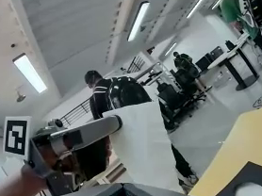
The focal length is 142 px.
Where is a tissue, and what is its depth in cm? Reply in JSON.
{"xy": [146, 141], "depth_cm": 20.7}
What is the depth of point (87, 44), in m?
2.896
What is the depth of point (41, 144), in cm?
19.9
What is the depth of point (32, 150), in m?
0.189
